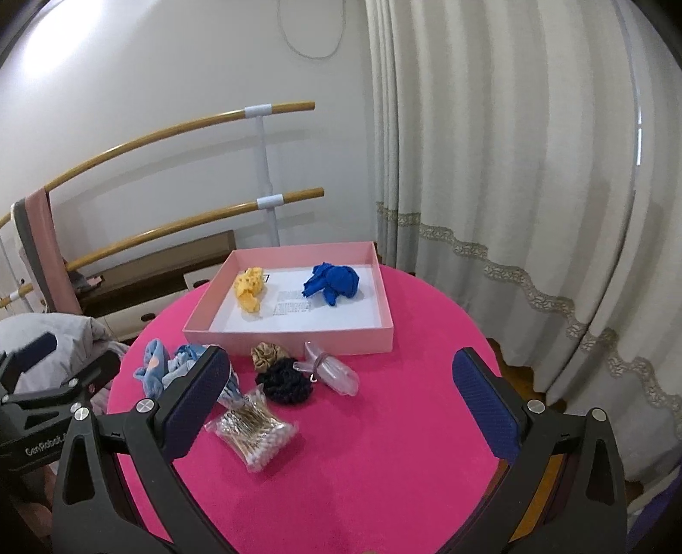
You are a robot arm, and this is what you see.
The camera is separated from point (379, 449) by 230 millimetres.
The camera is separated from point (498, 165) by 850 millimetres.
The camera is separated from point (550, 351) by 814 millimetres.
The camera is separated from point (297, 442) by 239 millimetres.
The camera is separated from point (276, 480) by 201 millimetres.
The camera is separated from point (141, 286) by 1148 millimetres.
